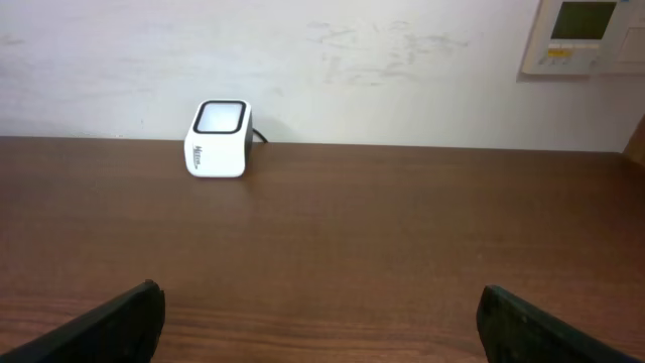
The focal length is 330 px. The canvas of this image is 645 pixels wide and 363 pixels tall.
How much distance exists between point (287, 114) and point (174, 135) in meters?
0.229

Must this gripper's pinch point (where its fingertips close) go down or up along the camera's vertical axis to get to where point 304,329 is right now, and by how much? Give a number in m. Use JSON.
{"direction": "down", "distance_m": 0.092}

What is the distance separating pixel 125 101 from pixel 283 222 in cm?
42.5

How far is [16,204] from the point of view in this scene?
0.437 metres

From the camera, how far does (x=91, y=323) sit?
2.64 inches

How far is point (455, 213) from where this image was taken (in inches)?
17.17

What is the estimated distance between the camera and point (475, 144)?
2.088 feet

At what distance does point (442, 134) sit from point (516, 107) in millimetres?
138

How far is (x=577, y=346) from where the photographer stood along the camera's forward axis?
0.060m

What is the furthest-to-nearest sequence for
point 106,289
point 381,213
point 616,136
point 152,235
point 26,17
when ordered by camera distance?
point 616,136 > point 26,17 > point 381,213 > point 152,235 > point 106,289

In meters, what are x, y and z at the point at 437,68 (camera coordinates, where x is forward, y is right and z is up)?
(0.568, 0.207, 0.196)

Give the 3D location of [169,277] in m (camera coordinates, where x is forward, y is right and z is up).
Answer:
(0.327, -0.151, -0.098)

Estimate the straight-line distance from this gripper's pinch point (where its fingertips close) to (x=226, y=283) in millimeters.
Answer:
254

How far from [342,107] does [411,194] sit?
8.70 inches

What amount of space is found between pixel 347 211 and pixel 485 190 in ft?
0.732

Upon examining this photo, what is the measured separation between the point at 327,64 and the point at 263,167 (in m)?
0.212

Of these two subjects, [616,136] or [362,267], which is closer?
[362,267]

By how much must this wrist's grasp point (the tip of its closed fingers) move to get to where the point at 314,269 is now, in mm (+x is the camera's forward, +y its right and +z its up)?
(245, -5, -58)

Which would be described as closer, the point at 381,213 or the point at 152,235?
the point at 152,235

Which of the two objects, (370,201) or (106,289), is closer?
(106,289)

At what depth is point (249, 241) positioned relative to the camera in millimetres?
378

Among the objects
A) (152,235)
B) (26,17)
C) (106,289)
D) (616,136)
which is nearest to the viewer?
(106,289)

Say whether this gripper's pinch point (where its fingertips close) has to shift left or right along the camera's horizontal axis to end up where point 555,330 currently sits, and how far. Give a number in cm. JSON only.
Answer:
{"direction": "right", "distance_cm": 4.8}

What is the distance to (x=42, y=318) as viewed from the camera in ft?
0.930

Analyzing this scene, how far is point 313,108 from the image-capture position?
608mm

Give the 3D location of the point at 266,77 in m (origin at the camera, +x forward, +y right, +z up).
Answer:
(0.582, -0.094, 0.184)

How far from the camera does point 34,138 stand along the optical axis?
2.096 ft
